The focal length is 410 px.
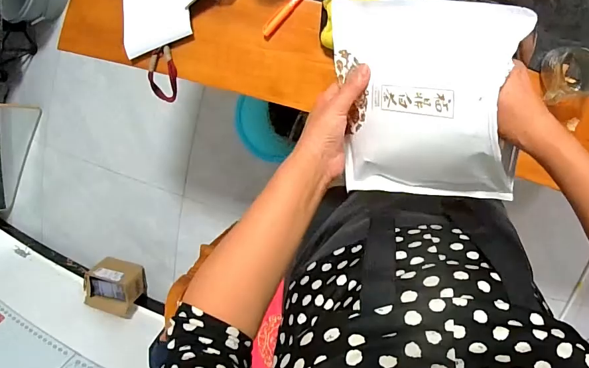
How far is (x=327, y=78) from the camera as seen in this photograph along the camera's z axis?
1.948ft

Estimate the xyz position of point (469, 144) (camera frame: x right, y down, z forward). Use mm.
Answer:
(161, -38, 352)

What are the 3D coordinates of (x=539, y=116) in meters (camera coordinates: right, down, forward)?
(0.215, -0.063, 0.313)

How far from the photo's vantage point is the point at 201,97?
1.468m

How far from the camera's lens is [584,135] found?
0.521 meters

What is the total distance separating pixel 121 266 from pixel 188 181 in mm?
470

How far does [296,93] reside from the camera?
0.606m

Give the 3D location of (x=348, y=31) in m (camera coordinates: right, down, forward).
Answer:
(0.056, -0.179, 0.457)

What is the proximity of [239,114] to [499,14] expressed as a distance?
91.7 centimetres

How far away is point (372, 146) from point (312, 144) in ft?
0.236

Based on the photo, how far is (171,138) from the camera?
1.511m

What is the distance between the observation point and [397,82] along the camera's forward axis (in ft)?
1.326

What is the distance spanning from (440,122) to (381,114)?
3.10 inches

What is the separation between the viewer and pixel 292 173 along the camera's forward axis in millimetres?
442

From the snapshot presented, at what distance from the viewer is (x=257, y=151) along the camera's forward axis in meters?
1.234

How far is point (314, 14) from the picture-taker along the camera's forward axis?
582 millimetres
